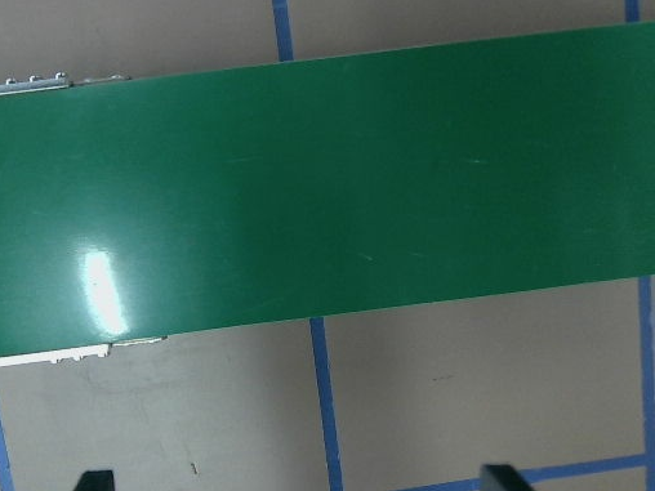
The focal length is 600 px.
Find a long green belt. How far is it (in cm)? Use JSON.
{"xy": [143, 208], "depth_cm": 35.2}
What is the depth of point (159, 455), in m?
0.44
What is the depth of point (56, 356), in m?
0.36
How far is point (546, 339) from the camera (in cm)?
43.7
